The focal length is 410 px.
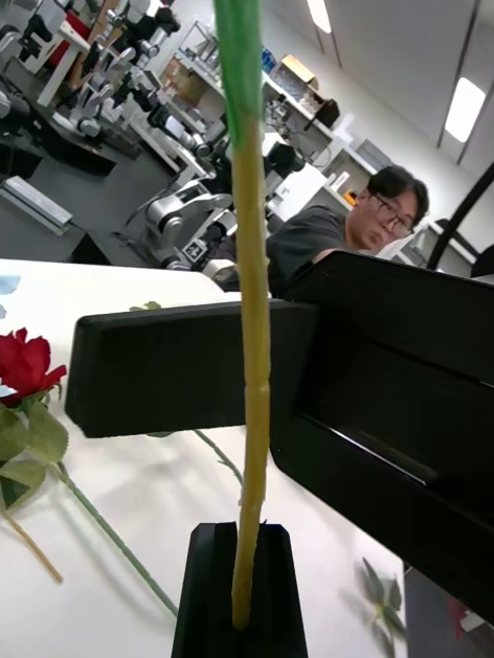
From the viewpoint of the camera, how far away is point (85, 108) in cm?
360.0

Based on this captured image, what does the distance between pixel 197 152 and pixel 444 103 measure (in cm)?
363.2

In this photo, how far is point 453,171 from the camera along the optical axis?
17.423 ft

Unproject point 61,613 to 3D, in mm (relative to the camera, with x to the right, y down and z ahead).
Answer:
(-130, 199, 281)

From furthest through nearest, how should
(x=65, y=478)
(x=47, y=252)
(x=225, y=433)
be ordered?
(x=47, y=252), (x=225, y=433), (x=65, y=478)

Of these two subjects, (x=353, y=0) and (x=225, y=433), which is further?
(x=353, y=0)

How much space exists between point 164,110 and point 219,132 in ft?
1.155

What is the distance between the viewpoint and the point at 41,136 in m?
3.278

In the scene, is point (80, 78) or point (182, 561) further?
point (80, 78)

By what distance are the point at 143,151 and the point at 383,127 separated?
11.010ft

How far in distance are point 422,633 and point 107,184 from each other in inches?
155.14

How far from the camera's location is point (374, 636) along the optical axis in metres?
0.494

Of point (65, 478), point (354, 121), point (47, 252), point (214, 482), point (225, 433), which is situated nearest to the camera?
point (65, 478)

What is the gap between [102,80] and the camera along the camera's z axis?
3464 mm

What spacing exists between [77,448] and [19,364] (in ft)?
0.345

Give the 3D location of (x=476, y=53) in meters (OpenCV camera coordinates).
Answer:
(1.955, -2.348, 3.486)

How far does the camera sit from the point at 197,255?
1987 mm

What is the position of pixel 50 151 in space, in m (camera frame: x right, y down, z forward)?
(-1.583, -1.439, 3.274)

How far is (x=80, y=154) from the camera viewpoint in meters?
3.426

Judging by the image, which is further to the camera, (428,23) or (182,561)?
(428,23)

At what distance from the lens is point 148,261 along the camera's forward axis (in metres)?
2.502

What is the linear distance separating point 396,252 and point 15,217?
4.667 meters

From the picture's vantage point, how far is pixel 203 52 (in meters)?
5.778
